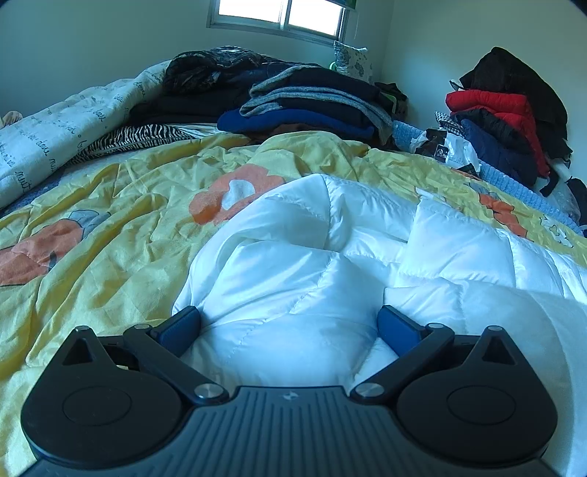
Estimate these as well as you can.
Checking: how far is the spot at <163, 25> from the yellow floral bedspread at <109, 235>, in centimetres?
Around 161.6 cm, point to point.
